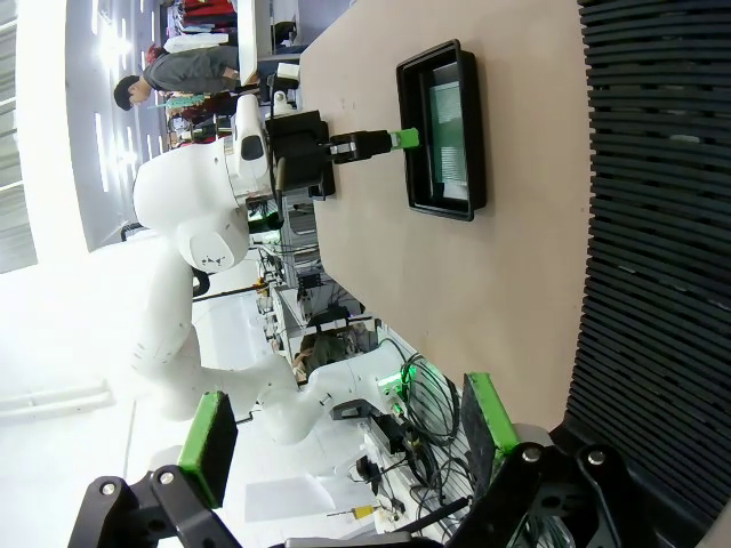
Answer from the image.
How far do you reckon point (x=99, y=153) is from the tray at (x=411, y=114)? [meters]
4.92 meters

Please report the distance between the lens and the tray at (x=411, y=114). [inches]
19 inches

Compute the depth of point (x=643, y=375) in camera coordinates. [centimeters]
25 centimeters

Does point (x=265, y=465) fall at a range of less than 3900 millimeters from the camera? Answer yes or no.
yes

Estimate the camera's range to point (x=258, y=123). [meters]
0.41 meters

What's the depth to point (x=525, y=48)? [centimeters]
31 centimeters

